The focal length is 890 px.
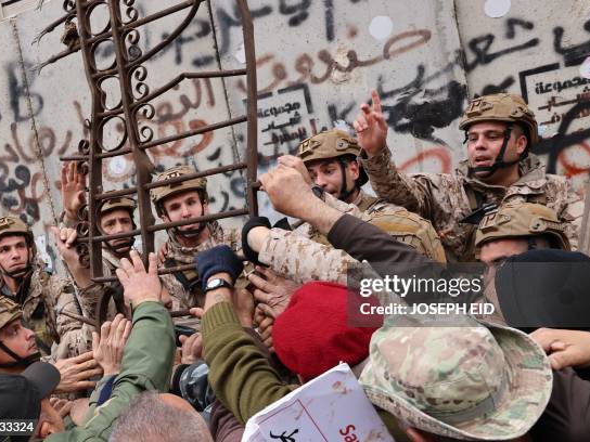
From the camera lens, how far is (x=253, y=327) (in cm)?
305

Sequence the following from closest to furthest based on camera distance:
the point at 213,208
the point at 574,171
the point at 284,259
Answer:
the point at 284,259, the point at 574,171, the point at 213,208

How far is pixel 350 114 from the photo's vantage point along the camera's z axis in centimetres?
654

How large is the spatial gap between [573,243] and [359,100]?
9.15ft

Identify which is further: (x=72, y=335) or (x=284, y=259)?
(x=72, y=335)

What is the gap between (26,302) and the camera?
5693 millimetres

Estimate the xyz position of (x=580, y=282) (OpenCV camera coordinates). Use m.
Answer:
(0.70, 0.15, 2.21)

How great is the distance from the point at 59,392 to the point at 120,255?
1315mm

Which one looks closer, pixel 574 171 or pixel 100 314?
pixel 100 314

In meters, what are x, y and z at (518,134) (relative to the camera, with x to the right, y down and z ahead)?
(1.14, -0.44, 4.57)

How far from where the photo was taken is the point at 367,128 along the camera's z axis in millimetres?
3987

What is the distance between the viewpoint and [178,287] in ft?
14.9

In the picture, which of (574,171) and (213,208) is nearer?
(574,171)

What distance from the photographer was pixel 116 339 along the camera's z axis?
10.7ft

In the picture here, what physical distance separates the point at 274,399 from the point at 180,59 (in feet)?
17.5

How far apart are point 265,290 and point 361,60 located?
12.4ft

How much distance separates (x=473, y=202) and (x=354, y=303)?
2.55 m

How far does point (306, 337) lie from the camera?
2.24m

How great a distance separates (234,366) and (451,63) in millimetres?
4177

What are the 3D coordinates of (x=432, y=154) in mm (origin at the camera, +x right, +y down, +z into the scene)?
(967, -470, 6309)

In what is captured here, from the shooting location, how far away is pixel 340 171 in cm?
472

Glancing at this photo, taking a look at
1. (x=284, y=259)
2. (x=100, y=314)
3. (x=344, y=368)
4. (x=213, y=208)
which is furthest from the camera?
(x=213, y=208)

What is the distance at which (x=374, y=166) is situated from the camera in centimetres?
428
